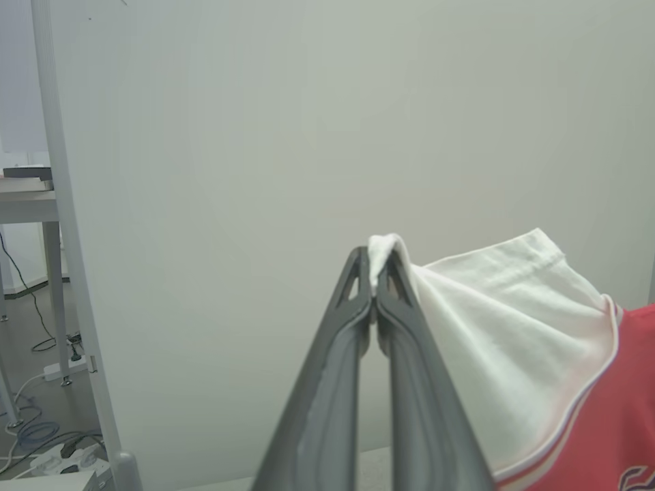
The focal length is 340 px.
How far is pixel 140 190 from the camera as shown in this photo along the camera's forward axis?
0.589 meters

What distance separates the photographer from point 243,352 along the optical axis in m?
0.665

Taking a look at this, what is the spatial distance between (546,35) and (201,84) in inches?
24.68

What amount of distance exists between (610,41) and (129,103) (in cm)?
88.9

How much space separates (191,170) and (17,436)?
1.228 m

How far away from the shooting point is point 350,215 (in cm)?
61.6

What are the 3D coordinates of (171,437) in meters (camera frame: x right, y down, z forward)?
(-0.312, 0.386, 0.699)

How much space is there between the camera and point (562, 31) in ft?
1.846

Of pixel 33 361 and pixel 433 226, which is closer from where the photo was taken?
pixel 433 226

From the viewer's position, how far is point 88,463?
3.126 feet

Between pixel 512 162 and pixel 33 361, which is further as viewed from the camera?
pixel 33 361

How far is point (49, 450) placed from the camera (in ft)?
3.495

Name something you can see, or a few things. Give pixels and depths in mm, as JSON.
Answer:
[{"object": "pale partition wall", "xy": [366, 137], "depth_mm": 586}]

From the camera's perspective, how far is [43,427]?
1.176m

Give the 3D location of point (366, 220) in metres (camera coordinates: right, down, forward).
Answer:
(0.074, -0.047, 0.620)

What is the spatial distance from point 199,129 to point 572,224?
74.8 centimetres

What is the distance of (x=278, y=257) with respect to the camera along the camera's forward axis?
0.627m

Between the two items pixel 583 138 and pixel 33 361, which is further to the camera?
pixel 33 361
